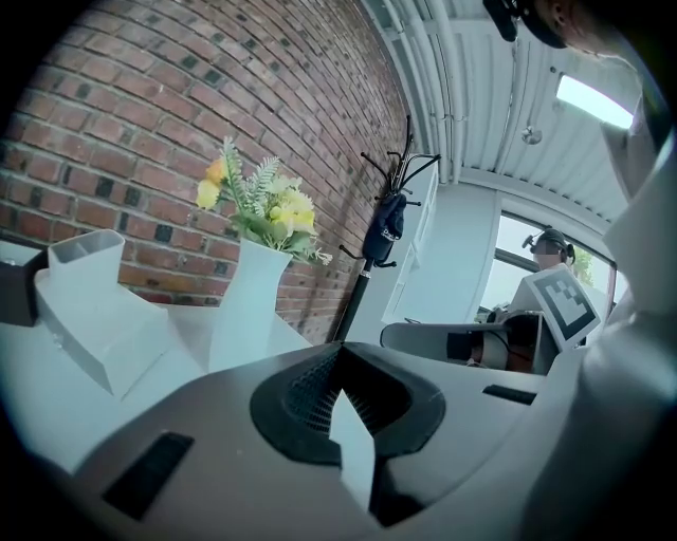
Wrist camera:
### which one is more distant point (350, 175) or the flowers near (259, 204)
point (350, 175)

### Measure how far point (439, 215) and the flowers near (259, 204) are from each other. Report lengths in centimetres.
245.6

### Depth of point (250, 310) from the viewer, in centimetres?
20.7

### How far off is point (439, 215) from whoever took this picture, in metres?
1.994

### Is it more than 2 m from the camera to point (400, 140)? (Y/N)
N

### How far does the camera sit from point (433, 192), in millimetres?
1058

